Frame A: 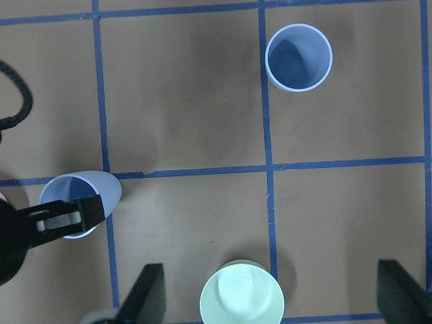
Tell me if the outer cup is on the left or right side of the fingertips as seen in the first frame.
Right.
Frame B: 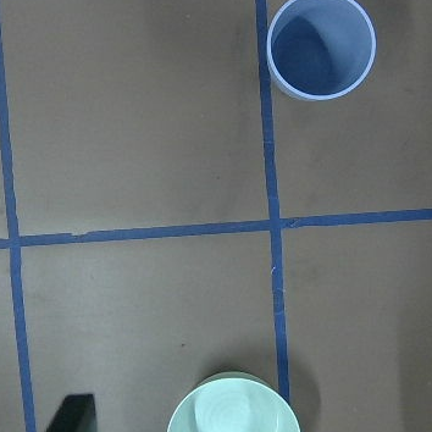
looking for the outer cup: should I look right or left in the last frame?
Right.
